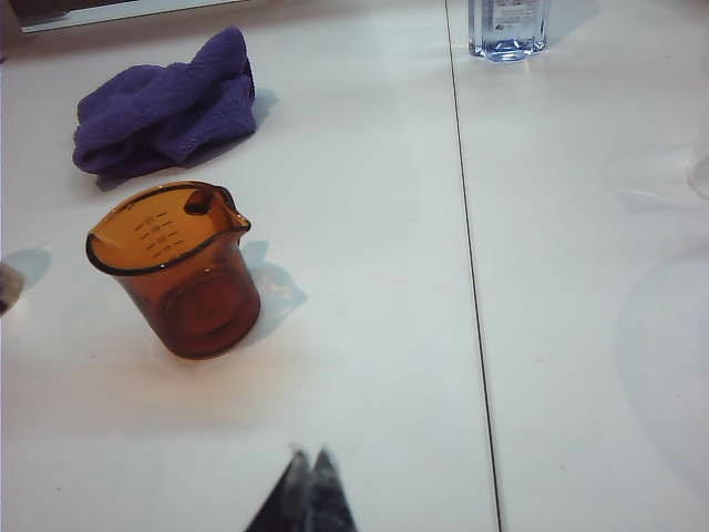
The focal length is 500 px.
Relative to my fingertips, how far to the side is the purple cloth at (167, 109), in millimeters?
Left 127 millimeters

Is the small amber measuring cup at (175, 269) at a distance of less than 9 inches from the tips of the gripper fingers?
Yes

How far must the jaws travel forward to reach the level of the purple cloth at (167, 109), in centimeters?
28.1 centimeters

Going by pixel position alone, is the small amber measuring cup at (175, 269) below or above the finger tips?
Above

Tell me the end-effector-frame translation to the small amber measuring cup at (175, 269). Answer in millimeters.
Left 64 millimeters, down 21 millimeters, forward 100 millimeters

